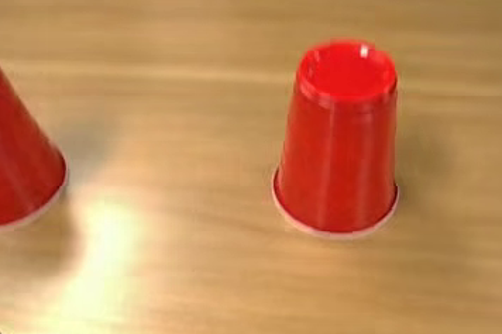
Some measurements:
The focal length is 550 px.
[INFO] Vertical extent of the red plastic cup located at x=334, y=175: 0.111 m
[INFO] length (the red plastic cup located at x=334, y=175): 0.133 m
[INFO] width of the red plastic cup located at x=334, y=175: 0.071 m
